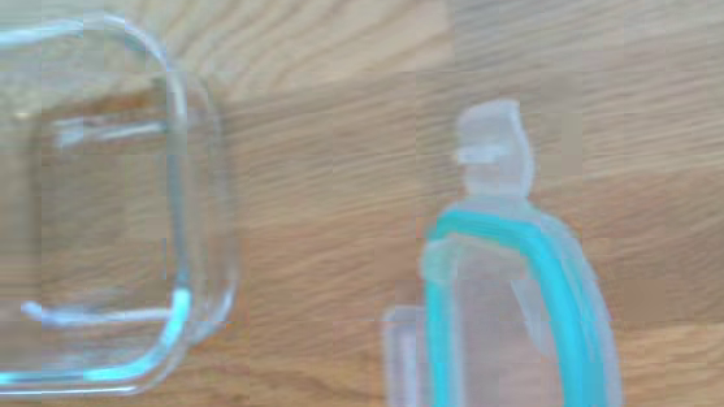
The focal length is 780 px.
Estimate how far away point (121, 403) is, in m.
0.327
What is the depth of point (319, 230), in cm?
30.5
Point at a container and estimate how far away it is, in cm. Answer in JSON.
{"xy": [120, 263], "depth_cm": 33.0}
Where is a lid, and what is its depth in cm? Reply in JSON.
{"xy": [507, 360], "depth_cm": 27.7}
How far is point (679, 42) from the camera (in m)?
0.269
